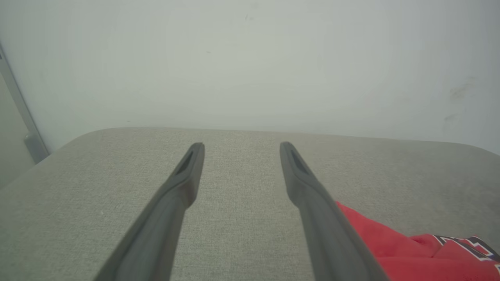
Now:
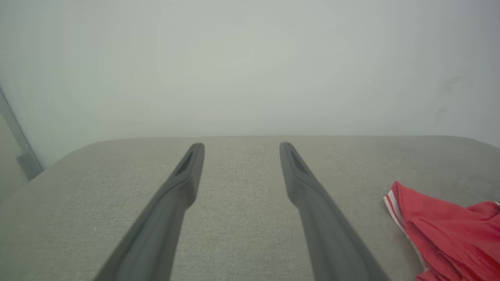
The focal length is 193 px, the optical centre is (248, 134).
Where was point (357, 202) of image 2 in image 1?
[362, 203]
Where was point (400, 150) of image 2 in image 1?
[406, 154]
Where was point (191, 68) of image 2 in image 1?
[201, 60]
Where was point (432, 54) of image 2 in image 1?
[444, 59]
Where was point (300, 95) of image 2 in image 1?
[309, 93]
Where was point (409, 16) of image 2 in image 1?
[424, 20]
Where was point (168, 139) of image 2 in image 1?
[175, 130]
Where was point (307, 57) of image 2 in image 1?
[318, 56]
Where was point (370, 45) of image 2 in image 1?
[383, 46]
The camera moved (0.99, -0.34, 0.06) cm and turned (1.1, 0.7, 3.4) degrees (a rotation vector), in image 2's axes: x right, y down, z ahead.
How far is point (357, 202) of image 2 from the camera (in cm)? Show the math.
In image 1: (362, 203)
Lens distortion: small
With the camera's turn undone = (362, 203) rotated by (-1.1, -0.7, -3.4) degrees = (364, 200)
Disparity in x = 364 - 357 = 7 px, too small to triangulate
Depth ~ 27.7 cm
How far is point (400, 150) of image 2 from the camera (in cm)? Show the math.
In image 1: (406, 154)
Lens distortion: small
With the camera's turn undone = (406, 154) rotated by (-1.1, -0.7, -3.4) degrees = (403, 148)
Disparity in x = 403 - 400 = 3 px, too small to triangulate
Depth ~ 41.6 cm
